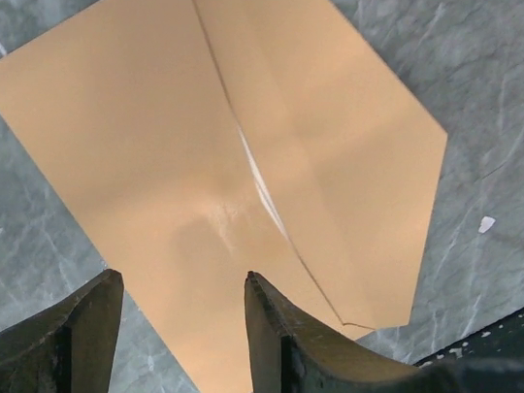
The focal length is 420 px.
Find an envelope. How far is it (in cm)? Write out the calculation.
Position in the image: (233, 144)
Opposite edges: (106, 260), (381, 62)
Span in the image = √((381 - 106)² + (260 - 62)²) = 339 px
True span ≈ 16.0 cm
Depth = focal length × true span / span in the image = 420 × 16.0 / 339 = 19.8 cm
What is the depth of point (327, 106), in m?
0.196
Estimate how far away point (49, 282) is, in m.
0.211
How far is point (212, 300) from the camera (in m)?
0.226
